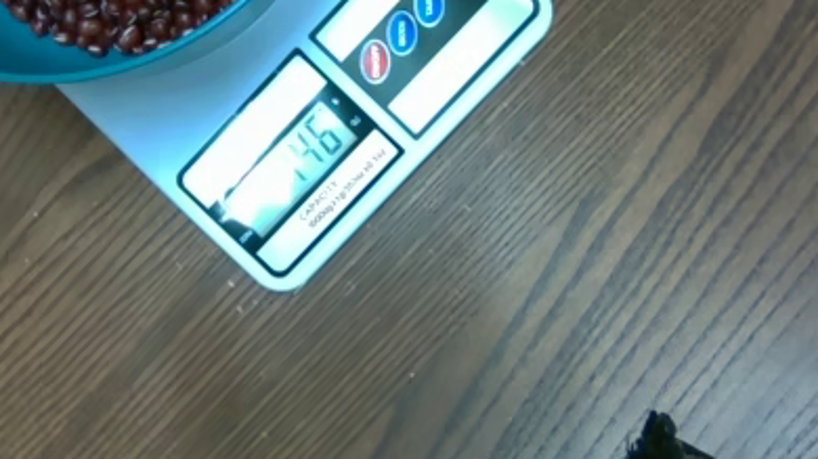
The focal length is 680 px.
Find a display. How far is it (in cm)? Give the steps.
Position in the image: (317, 141)
Edge pixels: (238, 222), (340, 119)
Span in the image = √((340 − 238)² + (222 − 119)²) = 145 px
Real span ≈ 5.4 cm
Depth = focal length × real span ÷ span in the image = 680 × 5.4 ÷ 145 = 25.3 cm
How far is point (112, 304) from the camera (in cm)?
27.9
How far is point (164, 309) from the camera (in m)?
0.28
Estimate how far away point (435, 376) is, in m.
0.27
